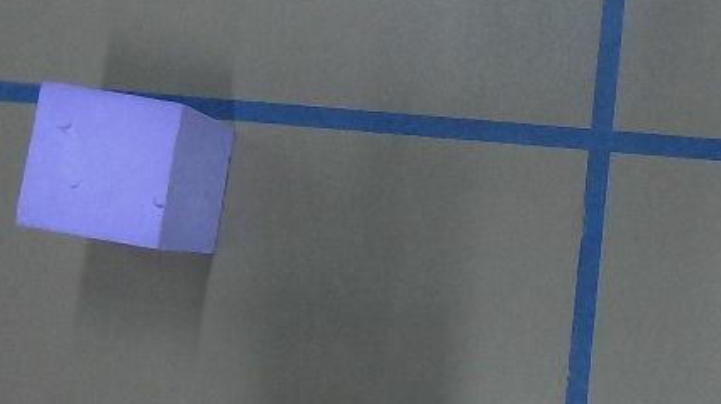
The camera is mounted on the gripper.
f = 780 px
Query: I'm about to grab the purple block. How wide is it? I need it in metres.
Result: Around 0.082 metres across.
